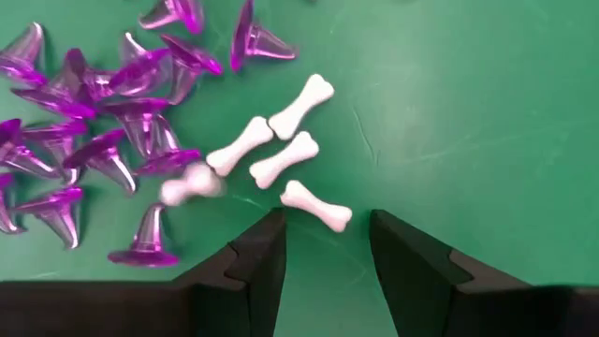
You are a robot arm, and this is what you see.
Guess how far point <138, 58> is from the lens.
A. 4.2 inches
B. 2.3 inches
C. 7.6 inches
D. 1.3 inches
A.
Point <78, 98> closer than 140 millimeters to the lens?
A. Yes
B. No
A.
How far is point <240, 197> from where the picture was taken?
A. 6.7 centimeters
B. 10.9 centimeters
B.
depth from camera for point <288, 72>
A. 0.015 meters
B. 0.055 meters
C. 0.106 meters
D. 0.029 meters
C.
